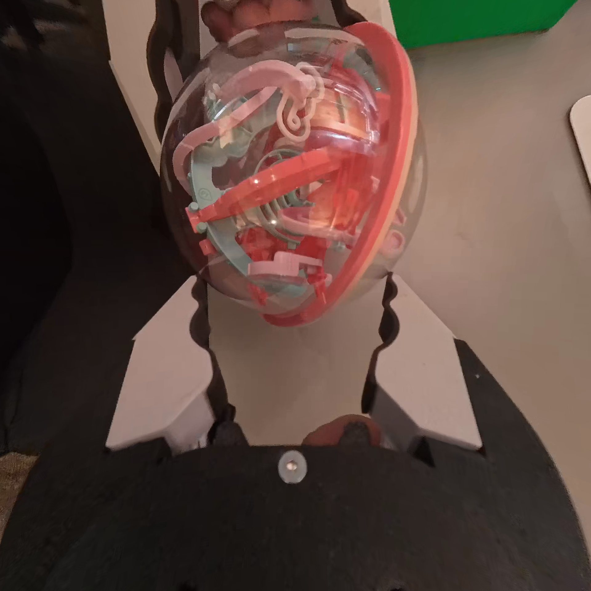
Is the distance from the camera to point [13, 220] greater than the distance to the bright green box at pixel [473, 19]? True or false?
false
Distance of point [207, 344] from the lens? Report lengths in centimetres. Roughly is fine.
10 cm
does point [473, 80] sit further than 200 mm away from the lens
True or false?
true
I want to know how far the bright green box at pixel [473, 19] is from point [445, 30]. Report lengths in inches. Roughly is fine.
1 in
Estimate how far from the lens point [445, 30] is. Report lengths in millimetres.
266 mm
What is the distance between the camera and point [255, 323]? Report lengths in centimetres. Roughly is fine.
23 cm
